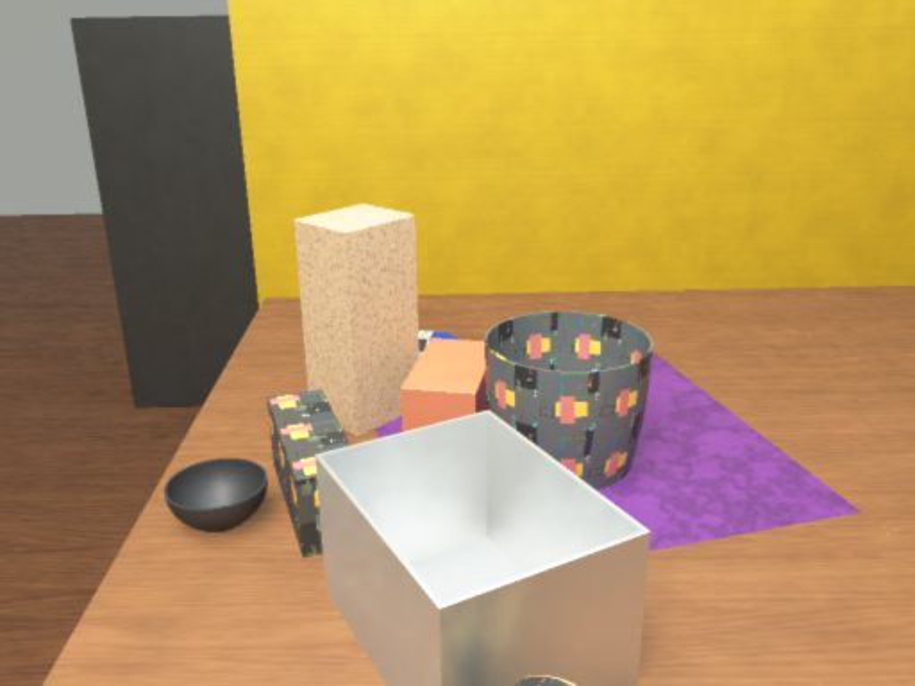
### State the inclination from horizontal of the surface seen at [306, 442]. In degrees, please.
0

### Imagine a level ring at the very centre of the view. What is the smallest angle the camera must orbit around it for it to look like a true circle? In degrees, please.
68

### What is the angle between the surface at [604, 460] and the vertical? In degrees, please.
9

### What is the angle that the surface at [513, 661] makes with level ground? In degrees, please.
90

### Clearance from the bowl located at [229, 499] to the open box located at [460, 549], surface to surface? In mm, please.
104

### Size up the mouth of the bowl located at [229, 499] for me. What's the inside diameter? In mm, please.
85

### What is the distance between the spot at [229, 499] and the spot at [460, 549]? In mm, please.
228

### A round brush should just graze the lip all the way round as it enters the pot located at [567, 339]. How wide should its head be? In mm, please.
158

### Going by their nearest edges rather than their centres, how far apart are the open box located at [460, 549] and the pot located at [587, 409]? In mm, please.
82

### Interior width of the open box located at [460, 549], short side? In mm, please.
145

